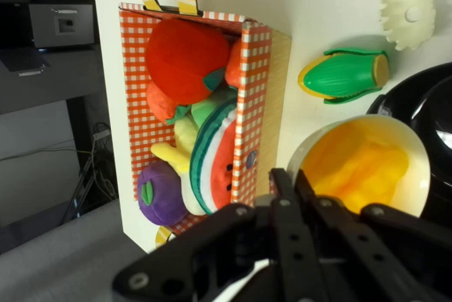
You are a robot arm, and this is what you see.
the toy corn at column 341, row 75 maximum length (millimetres) ... 76
the white bowl at column 417, row 182/the checked box at column 253, row 106 farther from lens ... checked box
grip width for the toy corn at column 341, row 75 (millimetres) ... 46
camera-to-tabletop at column 328, row 24 distance (millimetres) ... 290
the toy corn at column 341, row 75 distance from viewpoint (millimetres) ... 259
